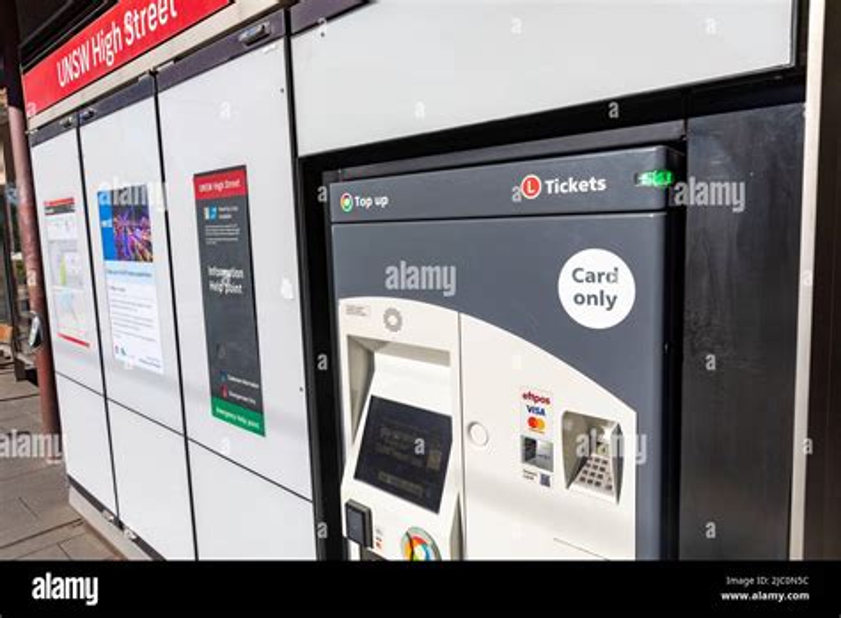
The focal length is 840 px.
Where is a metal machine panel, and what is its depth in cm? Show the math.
Pixel: (252, 254)
Edges: (220, 66), (256, 471)
Apparent size = √((256 - 220)² + (471 - 66)²) = 407 px
Real size ≈ 112.7 cm
Distance = focal length · real size / apparent size = 840 · 112.7 / 407 = 232.6 cm
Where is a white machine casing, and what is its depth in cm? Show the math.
Pixel: (410, 382)
Edges: (391, 299), (403, 558)
Apparent size = √((403 - 391)² + (558 - 299)²) = 259 px
Real size ≈ 59.4 cm
Distance = focal length · real size / apparent size = 840 · 59.4 / 259 = 192.6 cm
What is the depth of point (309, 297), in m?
2.124
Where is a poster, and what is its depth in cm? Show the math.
Pixel: (229, 299)
Edges: (219, 171), (240, 427)
Apparent size = √((240 - 219)² + (427 - 171)²) = 257 px
Real size ≈ 74.3 cm
Distance = focal length · real size / apparent size = 840 · 74.3 / 257 = 242.8 cm
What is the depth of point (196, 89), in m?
2.453
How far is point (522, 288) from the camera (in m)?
1.648
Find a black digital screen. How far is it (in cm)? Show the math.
Pixel: (405, 451)
Edges: (378, 398), (435, 512)
Apparent size = √((435 - 378)² + (512 - 398)²) = 127 px
Real size ≈ 29.1 cm
Distance = focal length · real size / apparent size = 840 · 29.1 / 127 = 192.5 cm
